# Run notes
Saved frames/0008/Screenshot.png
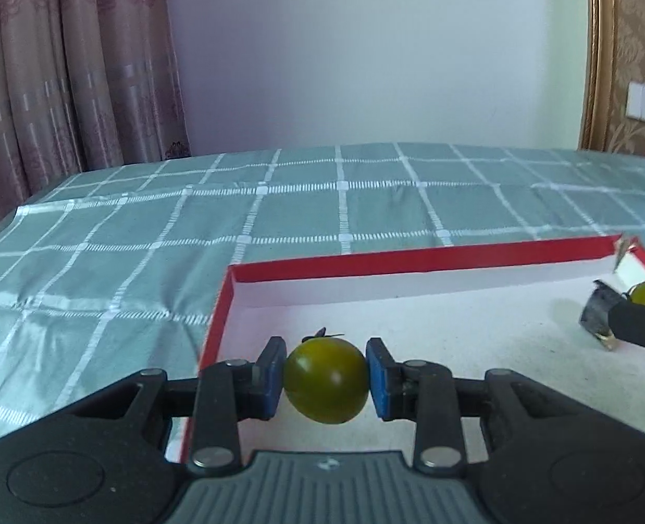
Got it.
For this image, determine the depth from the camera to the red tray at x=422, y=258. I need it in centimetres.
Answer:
25.6 centimetres or so.
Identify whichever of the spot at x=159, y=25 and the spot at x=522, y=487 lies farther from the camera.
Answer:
The more distant is the spot at x=159, y=25.
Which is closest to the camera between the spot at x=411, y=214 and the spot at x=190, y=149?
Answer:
The spot at x=411, y=214 is closest.
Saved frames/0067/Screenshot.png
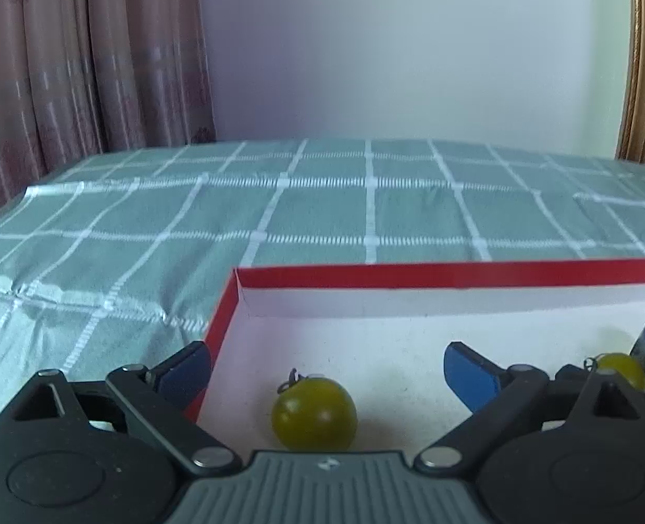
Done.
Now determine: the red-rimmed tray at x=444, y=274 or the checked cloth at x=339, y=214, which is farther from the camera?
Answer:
I'd go with the checked cloth.
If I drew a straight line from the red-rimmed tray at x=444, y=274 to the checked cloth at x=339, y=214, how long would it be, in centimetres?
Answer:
About 14.9 centimetres, straight-line.
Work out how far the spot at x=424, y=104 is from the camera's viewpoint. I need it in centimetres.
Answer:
Around 96.9 centimetres.
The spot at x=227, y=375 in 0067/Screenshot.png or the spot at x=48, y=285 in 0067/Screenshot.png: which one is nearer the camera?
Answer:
The spot at x=227, y=375 in 0067/Screenshot.png is nearer the lens.
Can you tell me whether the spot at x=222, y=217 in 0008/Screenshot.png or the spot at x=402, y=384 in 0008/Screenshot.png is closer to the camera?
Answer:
The spot at x=402, y=384 in 0008/Screenshot.png is closer to the camera.
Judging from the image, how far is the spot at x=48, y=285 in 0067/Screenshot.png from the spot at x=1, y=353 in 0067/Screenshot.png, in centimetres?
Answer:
8.0 centimetres or so.
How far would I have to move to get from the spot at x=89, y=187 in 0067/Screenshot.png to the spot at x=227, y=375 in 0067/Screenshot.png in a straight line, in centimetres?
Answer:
I'd say 37.7 centimetres.
